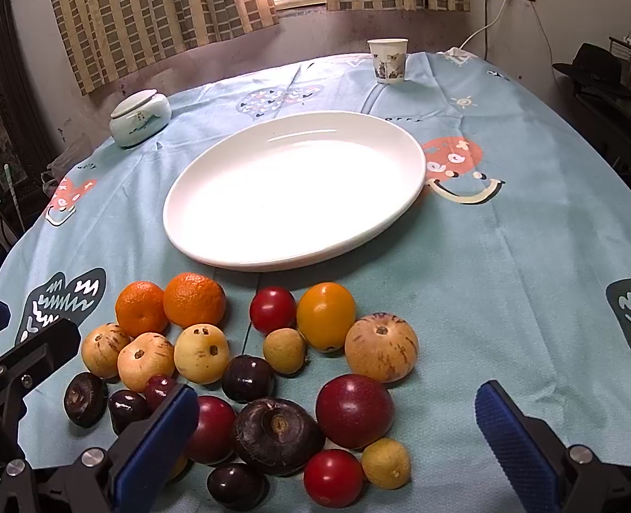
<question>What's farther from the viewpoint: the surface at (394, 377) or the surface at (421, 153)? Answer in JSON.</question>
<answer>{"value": "surface at (421, 153)"}</answer>
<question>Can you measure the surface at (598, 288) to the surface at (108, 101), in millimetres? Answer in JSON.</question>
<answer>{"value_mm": 1707}</answer>
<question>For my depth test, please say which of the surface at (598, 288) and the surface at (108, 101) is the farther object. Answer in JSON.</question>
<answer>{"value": "surface at (108, 101)"}</answer>
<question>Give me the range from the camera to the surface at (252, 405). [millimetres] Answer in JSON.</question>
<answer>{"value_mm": 159}</answer>
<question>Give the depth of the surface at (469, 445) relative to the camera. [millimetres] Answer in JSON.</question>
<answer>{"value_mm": 143}</answer>
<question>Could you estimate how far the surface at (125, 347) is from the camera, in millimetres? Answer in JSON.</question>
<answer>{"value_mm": 205}</answer>
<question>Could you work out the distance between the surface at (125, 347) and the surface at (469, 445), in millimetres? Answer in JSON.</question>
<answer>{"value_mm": 232}</answer>
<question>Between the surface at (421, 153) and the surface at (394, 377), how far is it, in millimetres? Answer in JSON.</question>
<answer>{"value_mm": 209}</answer>
